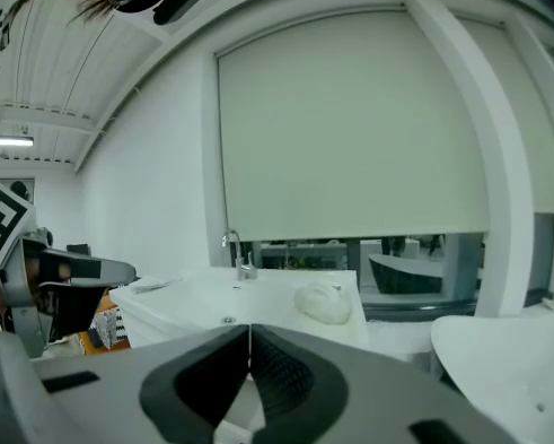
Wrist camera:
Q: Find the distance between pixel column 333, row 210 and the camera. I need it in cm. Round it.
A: 85 cm
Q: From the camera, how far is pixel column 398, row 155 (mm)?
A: 742 mm
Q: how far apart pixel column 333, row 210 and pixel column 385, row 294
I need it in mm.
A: 943 mm
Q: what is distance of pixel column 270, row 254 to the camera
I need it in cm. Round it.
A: 161 cm
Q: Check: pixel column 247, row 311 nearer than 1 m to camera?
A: Yes
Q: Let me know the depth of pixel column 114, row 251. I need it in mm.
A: 1441 mm
